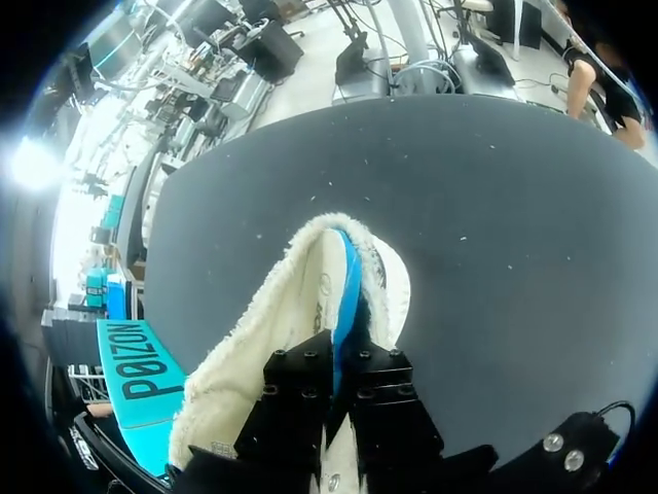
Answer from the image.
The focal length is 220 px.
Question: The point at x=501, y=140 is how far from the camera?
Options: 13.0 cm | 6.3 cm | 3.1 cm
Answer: 13.0 cm

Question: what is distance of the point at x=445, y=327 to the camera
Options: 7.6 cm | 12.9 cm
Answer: 12.9 cm

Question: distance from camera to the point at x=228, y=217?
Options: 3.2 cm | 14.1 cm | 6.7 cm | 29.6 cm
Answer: 29.6 cm

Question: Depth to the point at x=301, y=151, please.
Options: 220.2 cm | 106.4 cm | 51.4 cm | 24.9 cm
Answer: 24.9 cm

